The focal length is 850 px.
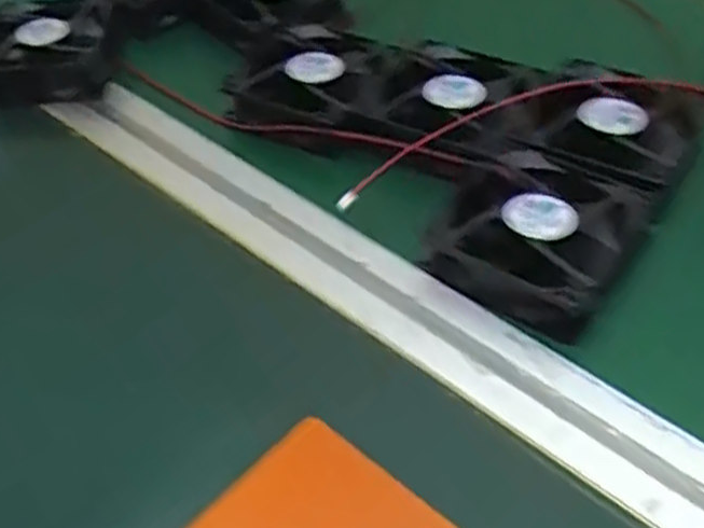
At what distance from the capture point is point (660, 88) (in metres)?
0.432

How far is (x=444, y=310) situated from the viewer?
38.3cm

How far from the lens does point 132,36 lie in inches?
20.65

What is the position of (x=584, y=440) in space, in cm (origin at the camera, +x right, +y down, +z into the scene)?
(8.9, 6.7, 32.6)

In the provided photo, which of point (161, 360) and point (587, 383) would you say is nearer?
point (587, 383)

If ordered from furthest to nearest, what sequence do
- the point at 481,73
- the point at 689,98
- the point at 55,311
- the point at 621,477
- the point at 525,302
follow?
the point at 55,311 → the point at 481,73 → the point at 689,98 → the point at 525,302 → the point at 621,477

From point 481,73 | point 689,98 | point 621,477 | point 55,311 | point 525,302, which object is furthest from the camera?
point 55,311

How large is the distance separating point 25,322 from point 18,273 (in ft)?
0.192

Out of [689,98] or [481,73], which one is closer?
[689,98]

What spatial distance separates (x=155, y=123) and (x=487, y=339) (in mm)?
231

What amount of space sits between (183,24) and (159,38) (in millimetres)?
22

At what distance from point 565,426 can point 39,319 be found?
52.0cm

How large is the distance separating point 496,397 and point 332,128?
0.575 ft

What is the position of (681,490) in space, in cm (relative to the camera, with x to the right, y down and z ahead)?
(12.1, 8.3, 31.5)

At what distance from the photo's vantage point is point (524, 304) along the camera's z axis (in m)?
0.369

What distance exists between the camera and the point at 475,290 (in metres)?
0.377

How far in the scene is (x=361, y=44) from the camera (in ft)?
1.612

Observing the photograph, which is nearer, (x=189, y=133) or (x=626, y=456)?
(x=626, y=456)

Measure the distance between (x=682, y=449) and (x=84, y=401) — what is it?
0.628 metres

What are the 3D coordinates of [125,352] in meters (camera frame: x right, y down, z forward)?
(-0.211, 0.083, 0.786)

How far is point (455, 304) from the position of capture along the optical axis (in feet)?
1.252

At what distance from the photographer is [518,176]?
0.404 meters

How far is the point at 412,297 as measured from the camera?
0.388 metres
